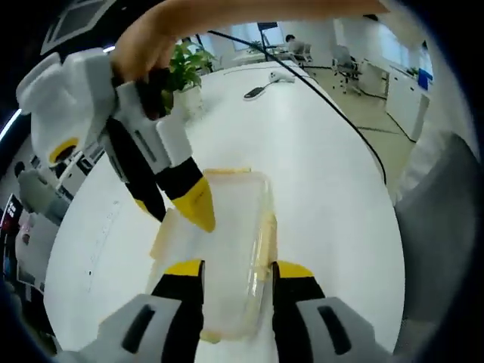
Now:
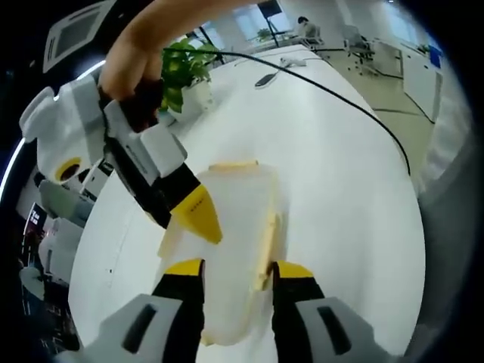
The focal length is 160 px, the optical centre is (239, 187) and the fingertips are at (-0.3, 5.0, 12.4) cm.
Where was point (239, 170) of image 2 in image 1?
[231, 175]
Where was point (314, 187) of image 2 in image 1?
[301, 195]
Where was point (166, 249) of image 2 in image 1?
[160, 249]
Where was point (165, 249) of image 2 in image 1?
[159, 250]
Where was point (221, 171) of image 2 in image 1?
[213, 175]
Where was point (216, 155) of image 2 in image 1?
[206, 160]
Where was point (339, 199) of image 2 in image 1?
[324, 206]
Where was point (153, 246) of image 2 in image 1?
[138, 249]
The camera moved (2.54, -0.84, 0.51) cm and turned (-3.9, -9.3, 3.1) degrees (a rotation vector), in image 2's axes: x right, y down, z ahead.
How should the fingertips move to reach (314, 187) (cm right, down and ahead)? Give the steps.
Same point in image 1: (301, 195)
Lens distortion: too large to triangulate
Depth ≈ 19.8 cm
Right of the camera ≈ 10.0 cm
Down from the camera ≈ 0.1 cm
Offset = (right, down, depth) - fingertips = (10.0, 0.1, 19.8) - (-0.3, 5.0, 12.4) = (10.3, -4.9, 7.4) cm
Would closing now pinch that exact spot? no
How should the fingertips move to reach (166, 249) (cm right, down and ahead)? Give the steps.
Same point in image 1: (160, 249)
Lens distortion: noticeable, but triangulation still works here
Without the rotation = (160, 249) rotated by (3.9, 9.3, -3.1) degrees = (194, 237)
Parallax in x = 194 - 166 = 28 px
Pixels from centre = 194 - 239 = -45 px
Depth = (focal length · move right - pixels from centre · move ahead) / parallax = (160 · 2.54 - (-45) · 0.51) / 28 = (406.4 - (-22.95)) / 28 = 429.35 / 28 = 15.3 cm
Right of the camera ≈ -8.0 cm
Down from the camera ≈ 6.8 cm
Offset = (right, down, depth) - fingertips = (-8.0, 6.8, 15.3) - (-0.3, 5.0, 12.4) = (-7.7, 1.8, 2.9) cm
Would closing now pinch that exact spot? no
